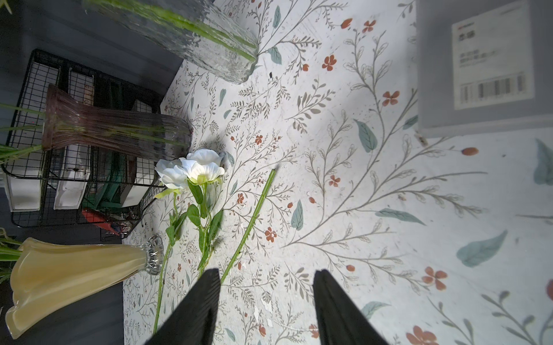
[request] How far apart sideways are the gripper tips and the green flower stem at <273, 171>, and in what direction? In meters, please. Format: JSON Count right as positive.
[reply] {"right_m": 0.005}
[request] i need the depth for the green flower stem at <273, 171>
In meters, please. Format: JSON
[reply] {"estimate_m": 0.250}
